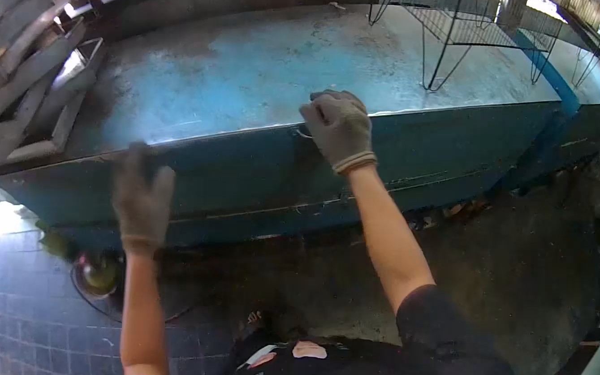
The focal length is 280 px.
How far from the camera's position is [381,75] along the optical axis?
2.045ft

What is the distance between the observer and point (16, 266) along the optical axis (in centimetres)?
144.9

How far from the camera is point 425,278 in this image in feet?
1.295

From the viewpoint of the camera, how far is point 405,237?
16.52 inches

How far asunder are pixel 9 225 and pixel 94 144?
100.63 inches

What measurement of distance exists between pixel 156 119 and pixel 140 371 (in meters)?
0.504

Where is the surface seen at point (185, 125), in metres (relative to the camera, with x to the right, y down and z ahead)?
(-0.232, -0.126, 0.527)

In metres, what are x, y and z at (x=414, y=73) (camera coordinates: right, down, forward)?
(0.304, -0.279, 0.631)

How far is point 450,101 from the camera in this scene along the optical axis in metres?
0.592

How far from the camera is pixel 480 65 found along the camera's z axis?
2.214ft

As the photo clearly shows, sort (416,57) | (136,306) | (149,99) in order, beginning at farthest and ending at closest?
(416,57) > (149,99) > (136,306)

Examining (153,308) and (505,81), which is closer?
(153,308)

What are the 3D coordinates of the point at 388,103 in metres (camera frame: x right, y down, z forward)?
(0.203, -0.182, 0.586)

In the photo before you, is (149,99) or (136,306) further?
(149,99)

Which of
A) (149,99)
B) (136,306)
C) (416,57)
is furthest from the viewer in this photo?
(416,57)

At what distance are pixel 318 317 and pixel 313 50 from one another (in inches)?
49.47

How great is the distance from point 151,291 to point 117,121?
398 mm

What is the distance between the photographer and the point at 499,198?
4.534 feet

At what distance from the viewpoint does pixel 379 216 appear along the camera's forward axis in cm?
44.4

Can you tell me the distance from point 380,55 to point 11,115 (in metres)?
0.915

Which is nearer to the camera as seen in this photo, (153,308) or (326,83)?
(153,308)

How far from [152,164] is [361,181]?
348 millimetres

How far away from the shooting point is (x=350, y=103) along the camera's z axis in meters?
0.503
